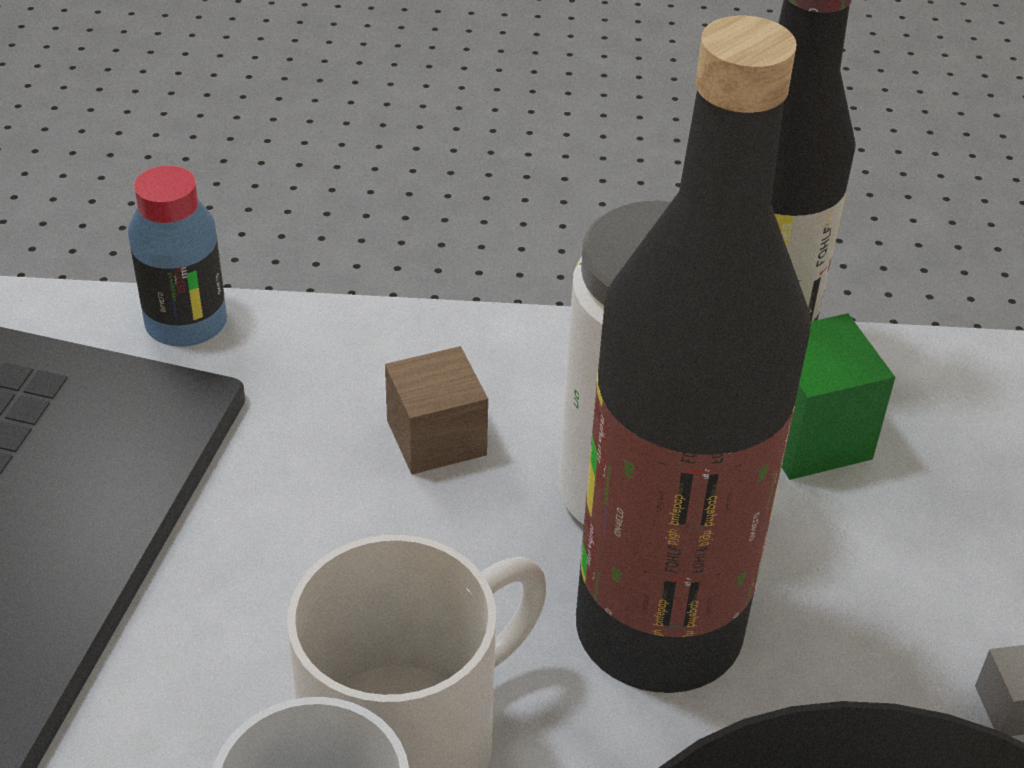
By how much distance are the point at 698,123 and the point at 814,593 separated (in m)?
0.287

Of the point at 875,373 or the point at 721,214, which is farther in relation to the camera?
the point at 875,373

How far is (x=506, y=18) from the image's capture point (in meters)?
2.482

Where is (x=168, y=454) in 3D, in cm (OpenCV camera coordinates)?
(-16.5, 3.4, 75.9)

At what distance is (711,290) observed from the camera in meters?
0.542

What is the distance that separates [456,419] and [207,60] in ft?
5.734

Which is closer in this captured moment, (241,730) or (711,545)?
(241,730)

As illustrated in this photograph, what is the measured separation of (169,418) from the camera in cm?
77.6

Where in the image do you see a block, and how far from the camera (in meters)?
(837, 400), 0.744 meters

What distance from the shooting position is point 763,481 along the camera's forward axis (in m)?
0.604

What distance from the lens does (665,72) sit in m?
2.385

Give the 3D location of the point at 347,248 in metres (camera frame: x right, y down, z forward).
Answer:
(-0.215, -0.177, 2.064)

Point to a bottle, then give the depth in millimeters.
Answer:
[696,388], 556 millimeters

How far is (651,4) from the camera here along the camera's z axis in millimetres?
2525

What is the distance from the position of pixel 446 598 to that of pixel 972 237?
1635mm

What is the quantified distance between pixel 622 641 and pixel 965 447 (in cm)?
23.4

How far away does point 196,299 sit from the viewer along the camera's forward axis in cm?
81.3

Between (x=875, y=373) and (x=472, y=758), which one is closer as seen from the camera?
(x=472, y=758)

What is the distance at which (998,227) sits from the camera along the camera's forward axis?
7.005 ft
